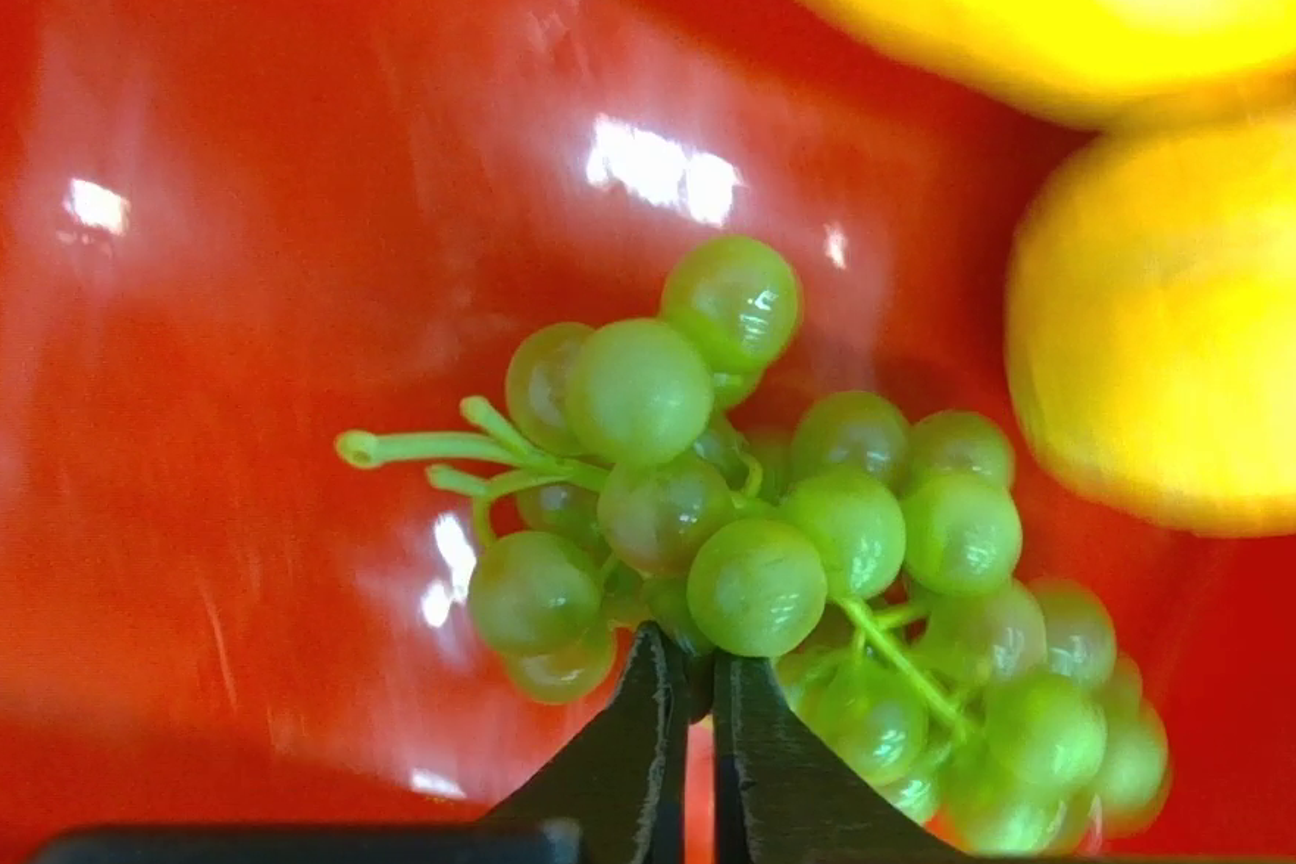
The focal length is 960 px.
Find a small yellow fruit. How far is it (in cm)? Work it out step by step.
Pixel: (1235, 354)
Edges: (1237, 116), (1237, 534)
Size in the image = 534 - 116 = 418 px
Actual size ≈ 5.7 cm
Depth = focal length * actual size / size in the image = 960 * 5.7 / 418 = 13.1 cm
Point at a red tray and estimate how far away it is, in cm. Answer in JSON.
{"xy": [177, 229], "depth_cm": 14.9}
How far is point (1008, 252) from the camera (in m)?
0.166
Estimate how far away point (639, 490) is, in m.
0.134
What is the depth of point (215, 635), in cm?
16.5
